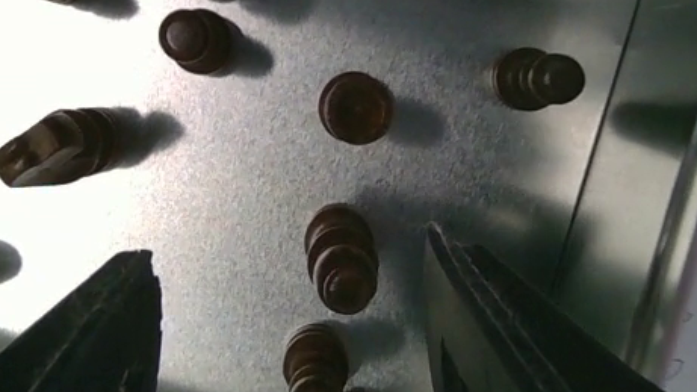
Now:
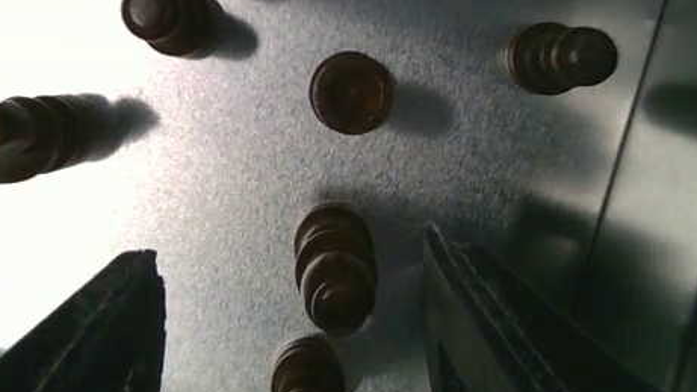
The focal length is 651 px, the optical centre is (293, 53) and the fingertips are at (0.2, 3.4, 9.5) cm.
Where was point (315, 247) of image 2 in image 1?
[324, 241]
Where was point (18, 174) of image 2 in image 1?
[66, 177]
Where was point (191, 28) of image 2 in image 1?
[216, 50]
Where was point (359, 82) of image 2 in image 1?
[363, 99]
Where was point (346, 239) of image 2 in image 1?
[351, 234]
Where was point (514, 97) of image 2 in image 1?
[498, 112]
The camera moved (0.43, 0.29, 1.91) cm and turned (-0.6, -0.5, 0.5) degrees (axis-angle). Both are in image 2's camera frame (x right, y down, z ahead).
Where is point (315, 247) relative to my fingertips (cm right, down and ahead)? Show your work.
Same point in image 1: (324, 241)
Lens distortion: small, but the point shifts too little to triangulate reliably
Estimated depth: about 11.8 cm
Right of the camera = (x - centre x) * depth / focal length = (315 - 293) * 11.8 / 651 = 0.4 cm
Down from the camera = (y - centre y) * depth / focal length = (247 - 53) * 11.8 / 651 = 3.5 cm
Offset = (right, down, depth) - fingertips = (0.4, 3.5, 11.8) - (0.2, 3.4, 9.5) = (0.2, 0.1, 2.3) cm
Between the fingers? no
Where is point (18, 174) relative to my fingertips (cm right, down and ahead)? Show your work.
Same point in image 1: (66, 177)
Lens distortion: small
Without the rotation = (66, 177) rotated by (0.6, 0.5, -0.5) degrees = (74, 172)
Parallax in x = 74 - 18 = 56 px
Pixels from centre = 74 - 293 = -219 px
Depth = (focal length * move right - pixels from centre * move ahead) / parallax = (651 * 0.43 - (-219) * 1.91) / 56 = (279.93 - (-418.29)) / 56 = 698.22 / 56 = 12.5 cm
Right of the camera = (x - centre x) * depth / focal length = (18 - 293) * 12.5 / 651 = -5.3 cm
Down from the camera = (y - centre y) * depth / focal length = (174 - 53) * 12.5 / 651 = 2.3 cm
Offset = (right, down, depth) - fingertips = (-5.3, 2.3, 12.5) - (0.2, 3.4, 9.5) = (-5.5, -1.1, 3.0) cm
Between the fingers? no
